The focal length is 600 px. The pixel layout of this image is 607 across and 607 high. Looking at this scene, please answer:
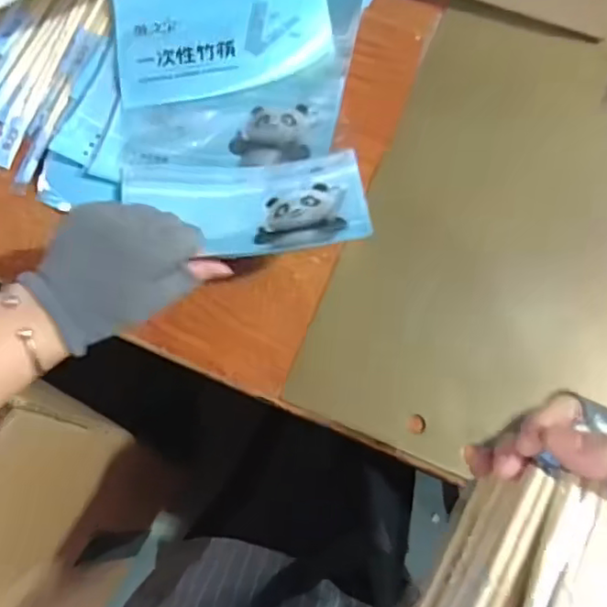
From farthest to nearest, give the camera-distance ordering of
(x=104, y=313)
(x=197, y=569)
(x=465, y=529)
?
1. (x=197, y=569)
2. (x=104, y=313)
3. (x=465, y=529)

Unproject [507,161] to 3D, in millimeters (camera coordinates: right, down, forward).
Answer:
(194, -135, 570)

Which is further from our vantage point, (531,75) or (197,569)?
(531,75)

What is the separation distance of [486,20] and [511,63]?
4.9 centimetres

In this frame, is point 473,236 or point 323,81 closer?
point 323,81

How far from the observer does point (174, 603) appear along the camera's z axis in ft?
1.475

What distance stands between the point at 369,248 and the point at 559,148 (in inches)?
7.92

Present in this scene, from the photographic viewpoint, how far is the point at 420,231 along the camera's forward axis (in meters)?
0.611

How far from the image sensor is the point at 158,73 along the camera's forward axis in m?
0.530

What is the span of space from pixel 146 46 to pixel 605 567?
0.514 meters

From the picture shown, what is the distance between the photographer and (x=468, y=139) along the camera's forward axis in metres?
0.582

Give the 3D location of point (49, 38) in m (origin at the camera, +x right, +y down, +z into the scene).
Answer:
(-0.238, -0.249, 0.548)

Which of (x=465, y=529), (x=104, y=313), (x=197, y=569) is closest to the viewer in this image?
(x=465, y=529)

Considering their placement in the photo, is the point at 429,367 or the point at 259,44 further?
the point at 429,367

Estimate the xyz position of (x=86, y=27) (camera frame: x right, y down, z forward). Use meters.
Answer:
(-0.204, -0.261, 0.551)

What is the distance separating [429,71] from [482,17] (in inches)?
2.67

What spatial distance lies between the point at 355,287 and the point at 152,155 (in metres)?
0.245

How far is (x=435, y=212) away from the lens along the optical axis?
0.604 m

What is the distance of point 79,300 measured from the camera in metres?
0.381

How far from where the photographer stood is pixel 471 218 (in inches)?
23.18

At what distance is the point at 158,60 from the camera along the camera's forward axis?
20.90 inches

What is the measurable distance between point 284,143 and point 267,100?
0.049 metres

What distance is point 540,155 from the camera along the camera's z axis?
1.827ft
